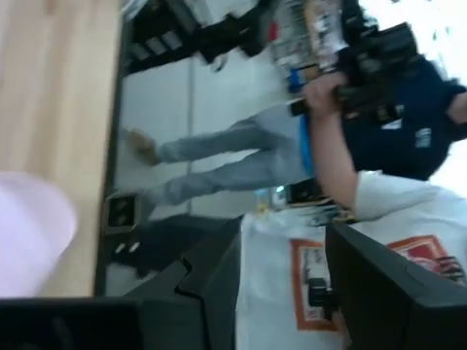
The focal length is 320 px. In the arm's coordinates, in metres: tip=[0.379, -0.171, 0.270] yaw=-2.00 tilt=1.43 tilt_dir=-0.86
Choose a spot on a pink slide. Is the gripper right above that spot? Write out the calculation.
Pink slide: pixel (10, 222)
Going straight down, the gripper lands: left of the picture
Error right in the picture ≈ 0.025 m
Error up in the picture ≈ 0.072 m
Picture right, in the arm's axes = (cos(yaw), sin(yaw)) = (cos(-2.00), sin(-2.00)) = (-0.416, -0.909)
Picture up, in the arm's axes = (-sin(yaw), cos(yaw)) = (0.909, -0.416)
Move = error right * picture right + error up * picture up = 0.025 * (-0.416, -0.909) + 0.072 * (0.909, -0.416) = (0.055, -0.053) m
New position = tip + move = (0.379, -0.171) + (0.055, -0.053) = (0.434, -0.224) m
Distance to move = sqrt(0.055^2 + (-0.053)^2) = 0.076 m
Lined up (within 0.02 m)? 0.076 >= 0.02, so no
